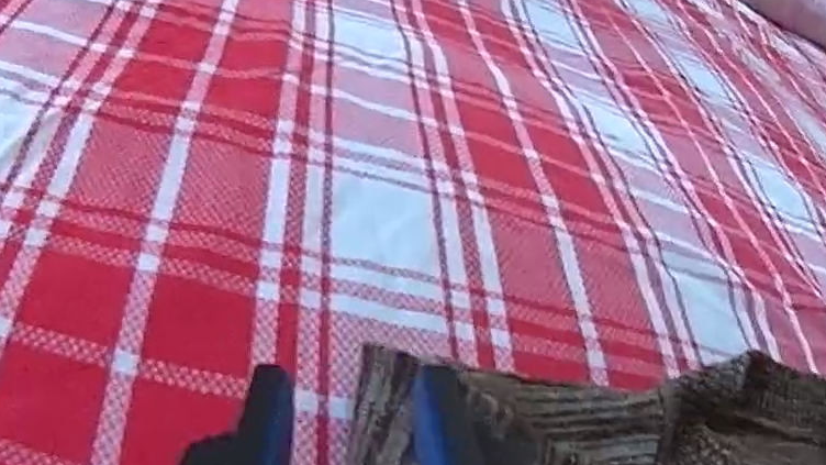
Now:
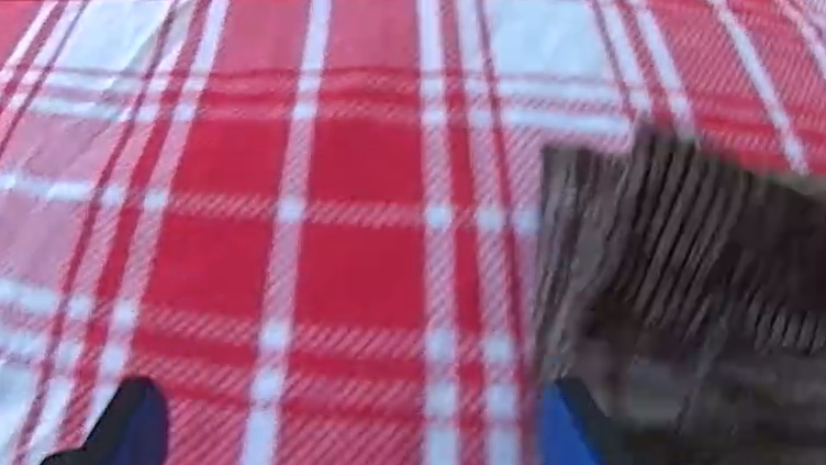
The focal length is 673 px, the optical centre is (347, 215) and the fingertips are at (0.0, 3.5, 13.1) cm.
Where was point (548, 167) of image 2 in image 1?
[367, 363]
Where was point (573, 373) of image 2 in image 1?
out of view
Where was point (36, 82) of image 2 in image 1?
out of view
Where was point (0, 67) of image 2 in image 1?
out of view
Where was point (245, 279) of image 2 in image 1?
[77, 424]
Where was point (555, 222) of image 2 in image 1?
[368, 416]
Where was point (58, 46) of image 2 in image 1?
out of view
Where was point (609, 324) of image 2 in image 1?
out of view
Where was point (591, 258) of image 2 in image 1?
[396, 453]
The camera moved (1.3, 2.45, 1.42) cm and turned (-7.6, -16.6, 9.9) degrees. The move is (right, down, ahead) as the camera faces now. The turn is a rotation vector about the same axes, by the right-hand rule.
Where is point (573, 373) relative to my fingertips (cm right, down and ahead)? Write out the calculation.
Same point in image 1: out of view, so can't triangulate
Depth ≈ 13.8 cm
Right of the camera ≈ 4.9 cm
Down from the camera ≈ 3.4 cm
From the fingertips = (right, down, depth) - fingertips = (4.9, 3.4, 13.8) - (0.0, 3.5, 13.1) = (4.9, -0.1, 0.7) cm
Would the fingertips close on that exact spot? maybe
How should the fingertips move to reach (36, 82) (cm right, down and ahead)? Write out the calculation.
Same point in image 1: out of view, so can't triangulate
Depth ≈ 23.2 cm
Right of the camera ≈ -11.8 cm
Down from the camera ≈ -5.0 cm
From the fingertips = (right, down, depth) - fingertips = (-11.8, -5.0, 23.2) - (0.0, 3.5, 13.1) = (-11.8, -8.5, 10.1) cm
Would the fingertips close on that exact spot? no
